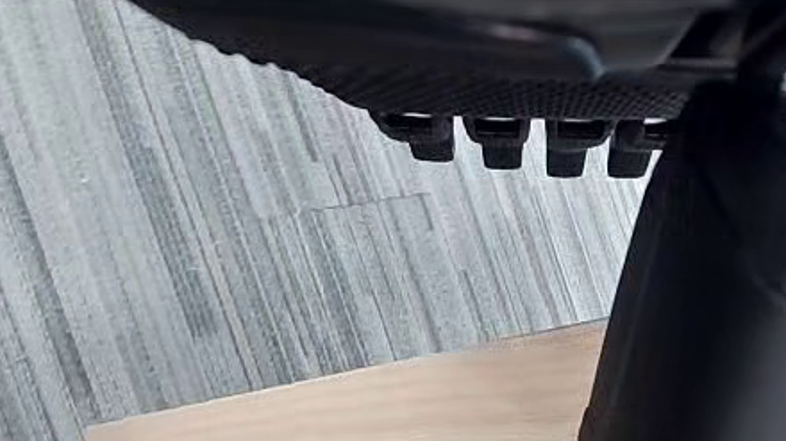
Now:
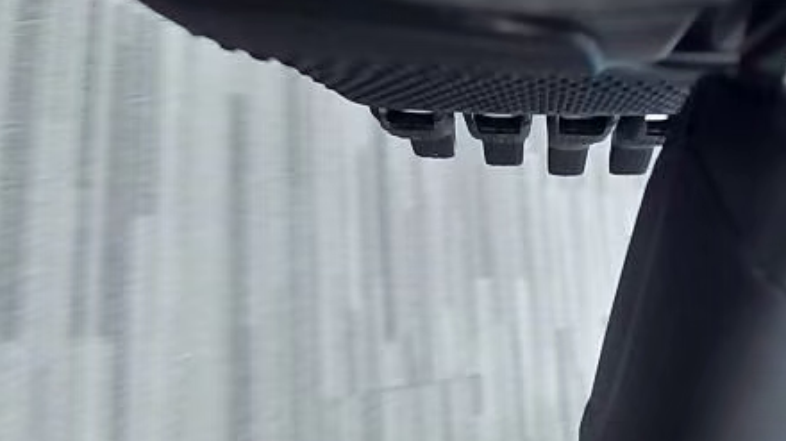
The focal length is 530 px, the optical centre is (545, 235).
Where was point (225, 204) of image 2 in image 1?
[59, 16]
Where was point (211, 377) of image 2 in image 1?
[102, 198]
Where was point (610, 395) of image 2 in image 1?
on the gripper
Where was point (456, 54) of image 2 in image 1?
on the gripper
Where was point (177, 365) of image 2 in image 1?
[57, 186]
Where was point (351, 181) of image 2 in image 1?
out of view
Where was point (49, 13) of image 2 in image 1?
out of view
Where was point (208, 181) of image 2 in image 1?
out of view
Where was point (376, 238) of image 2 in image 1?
hidden
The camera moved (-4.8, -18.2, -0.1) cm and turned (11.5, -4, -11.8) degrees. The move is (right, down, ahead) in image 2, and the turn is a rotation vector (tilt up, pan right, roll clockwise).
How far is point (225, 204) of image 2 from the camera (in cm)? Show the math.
In image 1: (59, 16)
Lens distortion: small
With the camera's turn undone = (59, 16) rotated by (-11.5, 4, 11.8) degrees = (191, 62)
Parallax in y = 62 - 204 = -142 px
Pixels from centre = 62 - 235 = -173 px
Depth = (focal length · move down - pixels from centre · move ahead) / parallax = (530 · (-18.2) - (-173) · (-0.1)) / (-142) = (-9646 - 17.3) / (-142) = -9663.3 / (-142) = 68.1 cm
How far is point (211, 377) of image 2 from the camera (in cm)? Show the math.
In image 1: (102, 198)
Lens distortion: small
With the camera's turn undone = (102, 198) rotated by (-11.5, 4, 11.8) degrees = (170, 222)
Parallax in y = 222 - 377 = -155 px
Pixels from centre = 222 - 235 = -13 px
Depth = (focal length · move down - pixels from centre · move ahead) / parallax = (530 · (-18.2) - (-13) · (-0.1)) / (-155) = (-9646 - 1.3) / (-155) = -9647.3 / (-155) = 62.2 cm
